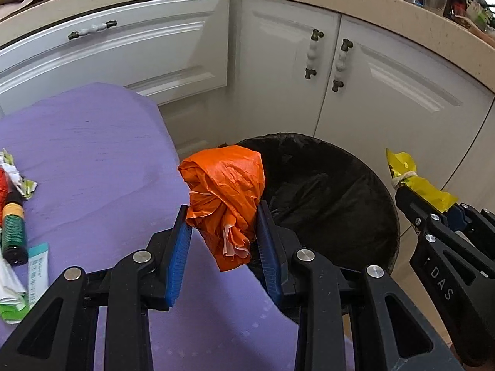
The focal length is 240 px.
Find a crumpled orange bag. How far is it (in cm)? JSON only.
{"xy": [225, 190], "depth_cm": 10.1}
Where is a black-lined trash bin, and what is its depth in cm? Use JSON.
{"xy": [327, 187], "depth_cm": 35.0}
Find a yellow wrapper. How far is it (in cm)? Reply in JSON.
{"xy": [416, 181], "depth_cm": 13.8}
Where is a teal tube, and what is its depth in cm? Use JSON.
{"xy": [36, 270], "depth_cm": 11.2}
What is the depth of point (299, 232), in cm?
34.5
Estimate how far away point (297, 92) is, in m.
0.57
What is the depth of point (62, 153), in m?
0.21
